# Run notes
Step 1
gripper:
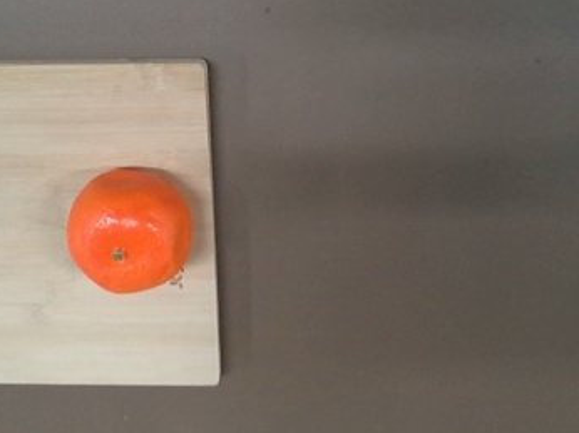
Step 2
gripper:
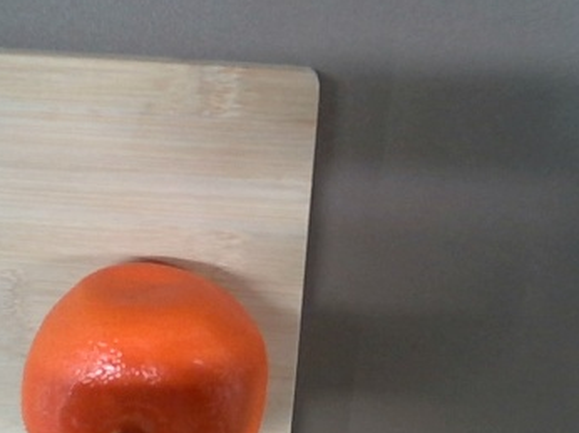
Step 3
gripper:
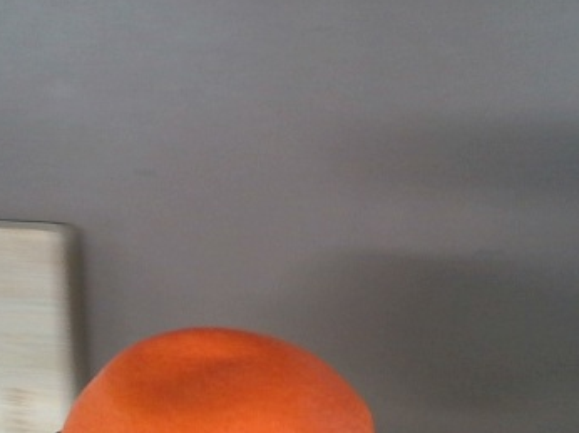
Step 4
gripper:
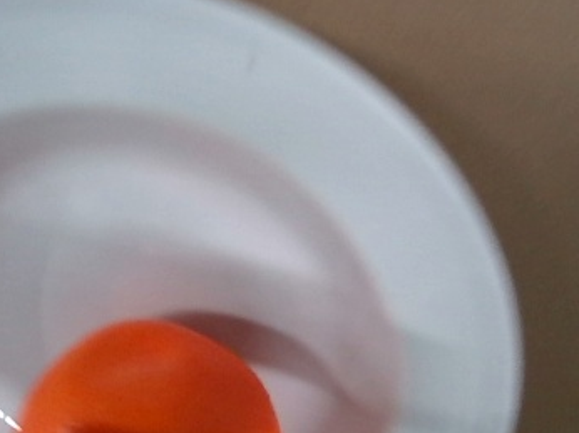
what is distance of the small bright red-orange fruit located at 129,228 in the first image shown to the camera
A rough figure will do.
About 37cm

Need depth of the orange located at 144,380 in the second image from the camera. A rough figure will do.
About 18cm

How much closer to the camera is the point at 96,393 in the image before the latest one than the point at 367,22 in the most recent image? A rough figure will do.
3cm

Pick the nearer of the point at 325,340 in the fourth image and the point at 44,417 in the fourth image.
The point at 44,417 in the fourth image

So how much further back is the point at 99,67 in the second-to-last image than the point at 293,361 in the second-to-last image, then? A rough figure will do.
About 15cm

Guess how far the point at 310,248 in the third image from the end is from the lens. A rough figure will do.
About 24cm

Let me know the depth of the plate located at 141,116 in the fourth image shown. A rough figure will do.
About 16cm

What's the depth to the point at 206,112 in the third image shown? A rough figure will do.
About 30cm

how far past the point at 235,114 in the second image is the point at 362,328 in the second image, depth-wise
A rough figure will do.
About 4cm

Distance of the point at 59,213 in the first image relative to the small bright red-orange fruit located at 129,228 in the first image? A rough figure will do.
About 8cm

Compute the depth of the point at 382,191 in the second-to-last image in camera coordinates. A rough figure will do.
About 31cm

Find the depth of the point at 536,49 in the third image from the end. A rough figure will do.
About 22cm

